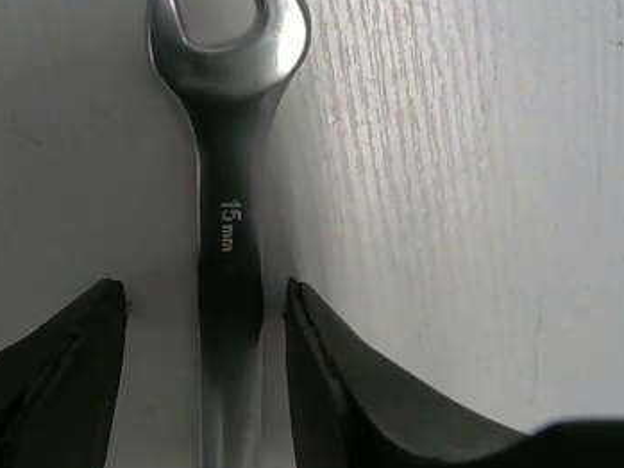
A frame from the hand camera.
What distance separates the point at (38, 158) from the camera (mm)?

around 129 mm

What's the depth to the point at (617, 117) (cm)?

around 13.9 cm

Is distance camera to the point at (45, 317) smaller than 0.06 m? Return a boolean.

false

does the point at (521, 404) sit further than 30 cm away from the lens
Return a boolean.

false

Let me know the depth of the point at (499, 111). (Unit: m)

around 0.136 m

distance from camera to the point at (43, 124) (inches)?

around 5.0 in

